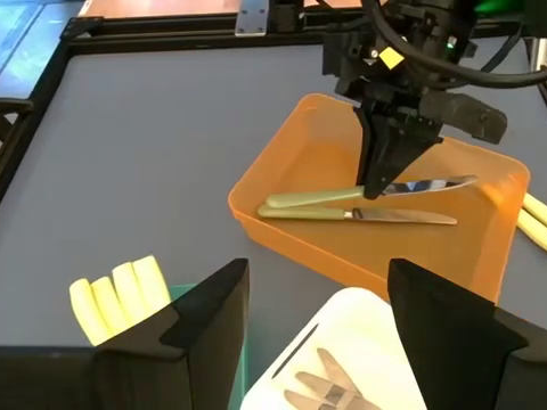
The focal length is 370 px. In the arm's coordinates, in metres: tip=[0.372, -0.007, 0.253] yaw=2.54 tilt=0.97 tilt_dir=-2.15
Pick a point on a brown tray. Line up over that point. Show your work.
Brown tray: at (486, 244)
Spot straight below the gripper: (309, 403)
Offset right in the picture ≈ 0.196 m
Offset up in the picture ≈ 0.149 m
Picture right, in the arm's axes = (cos(yaw), sin(yaw)) = (cos(2.54), sin(2.54)) = (-0.824, 0.566)
Picture up, in the arm's axes = (-sin(yaw), cos(yaw)) = (-0.566, -0.824)
Move = offset right × picture right + offset up × picture up = 0.196 × (-0.824, 0.566) + 0.149 × (-0.566, -0.824) = (-0.246, -0.012) m
Target = tip + move = (0.372, -0.007) + (-0.246, -0.012) = (0.126, -0.019) m
Length of the move = √((-0.246)² + (-0.012)²) = 0.246 m
Lined up before the move (within 0.02 m)? 0.246 ≥ 0.02, so no
